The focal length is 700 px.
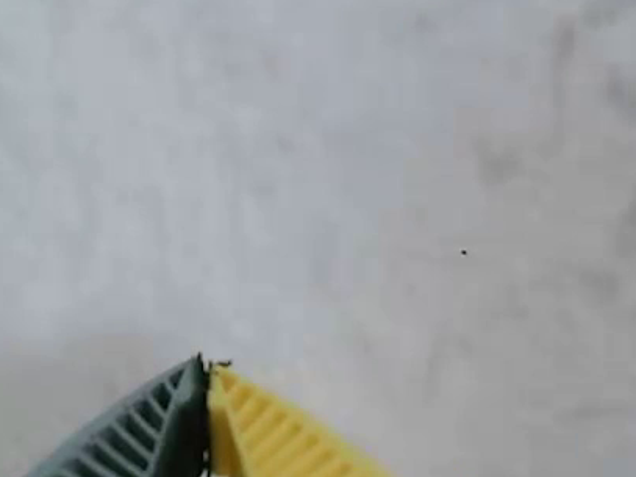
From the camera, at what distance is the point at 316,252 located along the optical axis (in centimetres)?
14.6

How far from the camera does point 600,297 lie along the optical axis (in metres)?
0.145

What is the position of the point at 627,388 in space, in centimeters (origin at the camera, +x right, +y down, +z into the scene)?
(5.9, 2.9, 14.1)

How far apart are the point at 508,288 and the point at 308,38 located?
0.224 ft

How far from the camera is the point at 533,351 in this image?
0.467 ft

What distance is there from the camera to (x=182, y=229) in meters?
0.147

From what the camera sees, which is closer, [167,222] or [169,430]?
[169,430]

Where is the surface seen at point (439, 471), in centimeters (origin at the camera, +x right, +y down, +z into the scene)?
(2.3, 4.5, 13.7)

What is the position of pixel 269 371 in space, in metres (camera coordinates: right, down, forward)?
(-0.010, 0.027, 0.140)

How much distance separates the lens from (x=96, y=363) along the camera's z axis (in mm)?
140

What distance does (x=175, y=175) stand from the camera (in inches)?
5.88

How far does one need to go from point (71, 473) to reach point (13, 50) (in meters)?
0.102

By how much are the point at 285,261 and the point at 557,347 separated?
56mm

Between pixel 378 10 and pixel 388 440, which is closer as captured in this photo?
pixel 388 440

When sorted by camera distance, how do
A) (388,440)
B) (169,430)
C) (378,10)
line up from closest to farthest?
(169,430) < (388,440) < (378,10)

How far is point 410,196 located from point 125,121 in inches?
2.49

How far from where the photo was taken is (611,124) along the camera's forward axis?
0.153 meters

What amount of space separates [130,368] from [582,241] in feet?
0.310

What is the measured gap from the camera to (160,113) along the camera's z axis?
15.3cm

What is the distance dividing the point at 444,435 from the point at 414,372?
0.042ft

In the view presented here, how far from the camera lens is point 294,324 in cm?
14.3

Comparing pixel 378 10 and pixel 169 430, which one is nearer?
pixel 169 430

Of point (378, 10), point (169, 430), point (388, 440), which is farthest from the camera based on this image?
point (378, 10)
